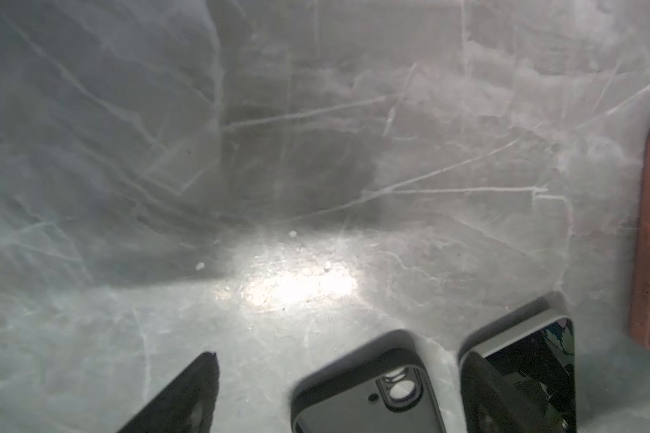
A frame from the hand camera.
Q: Would the fingertips end up short of the black case at (370, 408) if the gripper moved forward exactly 7 cm?
(A) No
(B) Yes
A: A
Q: In the picture, would the black case at (370, 408) be moved right or left to get to the phone at (537, 368)?
(A) right
(B) left
A: A
Q: Would the fingertips go beyond being level with the phone at (537, 368) if the gripper moved 8 cm the way it points?
(A) Yes
(B) No
A: A
